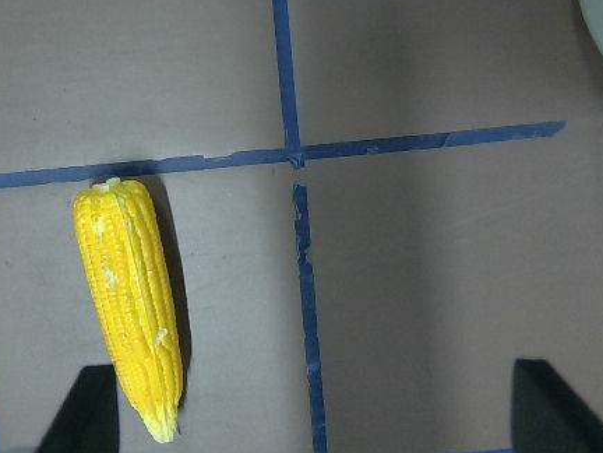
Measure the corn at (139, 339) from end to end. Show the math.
Actual size ≈ 18.5 cm
Edge pixels: (106, 182), (162, 442)
Size in the image = sqrt((162 - 106)^2 + (442 - 182)^2) = 266 px
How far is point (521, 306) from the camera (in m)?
0.461
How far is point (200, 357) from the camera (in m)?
0.468
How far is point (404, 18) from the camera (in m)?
0.430
